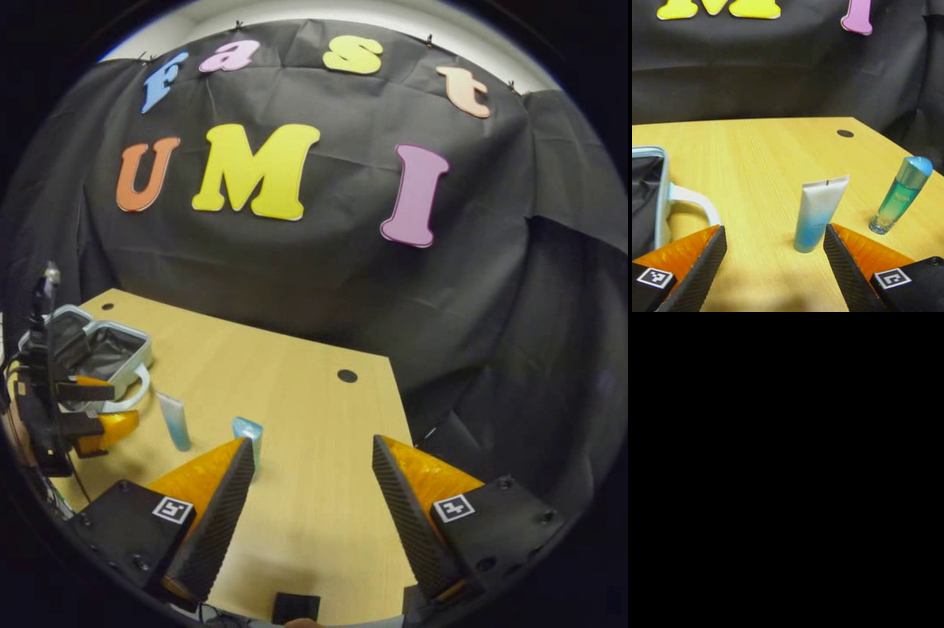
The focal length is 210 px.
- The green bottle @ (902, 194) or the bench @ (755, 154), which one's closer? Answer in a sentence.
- For the bench @ (755, 154) versus the green bottle @ (902, 194), closer to the camera is the green bottle.
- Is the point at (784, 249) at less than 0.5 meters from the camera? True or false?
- True.
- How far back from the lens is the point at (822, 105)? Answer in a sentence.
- The distance from the camera to the point at (822, 105) is 0.668 meters.
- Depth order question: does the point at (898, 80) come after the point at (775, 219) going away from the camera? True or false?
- True.
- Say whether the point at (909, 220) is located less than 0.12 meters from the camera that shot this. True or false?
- False.
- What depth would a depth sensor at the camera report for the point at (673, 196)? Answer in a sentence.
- From the viewpoint of this photo, the point at (673, 196) is 0.223 meters away.
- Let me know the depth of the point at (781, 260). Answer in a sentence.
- The camera sees the point at (781, 260) at a depth of 0.208 meters.
